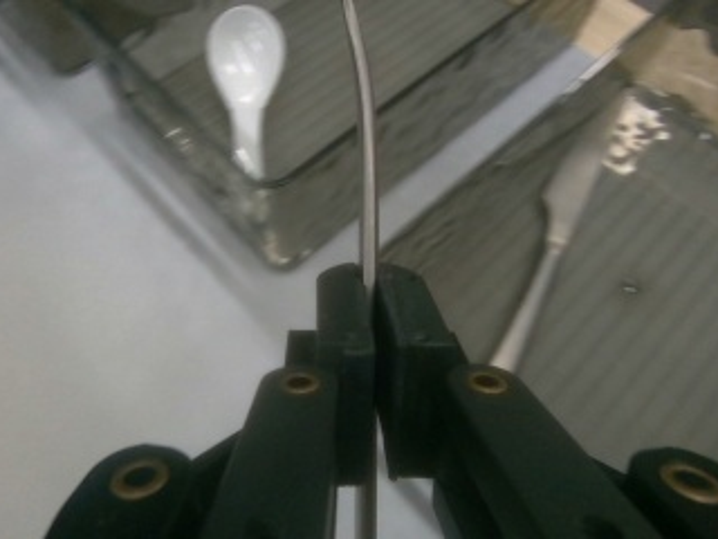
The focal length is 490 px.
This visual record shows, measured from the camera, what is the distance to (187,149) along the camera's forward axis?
0.21 m

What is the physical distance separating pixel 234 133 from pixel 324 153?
96 mm

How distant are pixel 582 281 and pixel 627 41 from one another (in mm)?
109

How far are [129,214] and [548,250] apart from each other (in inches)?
8.45

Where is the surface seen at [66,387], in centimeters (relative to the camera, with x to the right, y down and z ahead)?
(-13.0, 5.2, 20.6)

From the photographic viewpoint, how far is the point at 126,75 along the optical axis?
0.660ft

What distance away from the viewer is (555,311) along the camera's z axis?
9.52 inches

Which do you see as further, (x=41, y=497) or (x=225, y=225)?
(x=225, y=225)

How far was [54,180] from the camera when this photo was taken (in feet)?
0.82

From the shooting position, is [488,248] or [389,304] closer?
[389,304]

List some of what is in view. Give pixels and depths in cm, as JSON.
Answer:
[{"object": "fork", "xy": [369, 138], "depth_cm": 12.2}]

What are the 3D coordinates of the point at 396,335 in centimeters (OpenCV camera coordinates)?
(0.6, 1.0, 7.7)

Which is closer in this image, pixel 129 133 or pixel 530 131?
pixel 530 131

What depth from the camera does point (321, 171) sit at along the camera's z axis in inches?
7.29

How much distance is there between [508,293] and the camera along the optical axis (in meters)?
0.24

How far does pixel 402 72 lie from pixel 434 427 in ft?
0.88

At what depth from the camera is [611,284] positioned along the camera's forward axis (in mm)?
251

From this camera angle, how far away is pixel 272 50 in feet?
0.90
